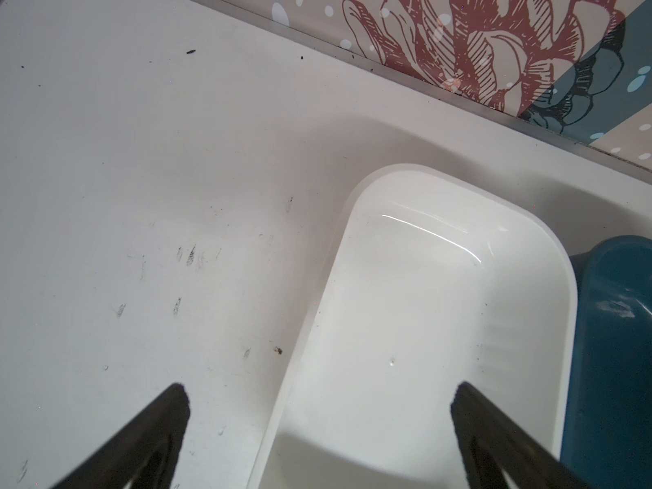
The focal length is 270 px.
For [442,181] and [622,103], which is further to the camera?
[622,103]

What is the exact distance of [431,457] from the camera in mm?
214

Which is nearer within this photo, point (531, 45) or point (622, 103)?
point (531, 45)

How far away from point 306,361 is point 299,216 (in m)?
0.109

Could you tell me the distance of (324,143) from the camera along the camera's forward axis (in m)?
0.251

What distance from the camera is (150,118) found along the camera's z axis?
9.14 inches

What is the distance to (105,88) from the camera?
9.09 inches

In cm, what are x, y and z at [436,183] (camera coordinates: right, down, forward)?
(7.7, -4.0, 19.2)

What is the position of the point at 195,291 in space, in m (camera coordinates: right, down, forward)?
(-0.102, 0.034, 0.213)

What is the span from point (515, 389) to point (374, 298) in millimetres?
110

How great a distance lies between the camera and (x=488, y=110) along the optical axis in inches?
12.12

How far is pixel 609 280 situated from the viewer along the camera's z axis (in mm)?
248

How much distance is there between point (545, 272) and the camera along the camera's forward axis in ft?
0.646

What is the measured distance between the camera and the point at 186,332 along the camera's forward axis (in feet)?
0.679

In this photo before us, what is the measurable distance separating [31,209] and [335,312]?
0.819 ft

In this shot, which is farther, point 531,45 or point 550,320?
point 531,45

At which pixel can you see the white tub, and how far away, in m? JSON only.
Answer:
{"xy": [416, 296], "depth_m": 0.233}

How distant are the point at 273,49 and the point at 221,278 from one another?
0.208 metres
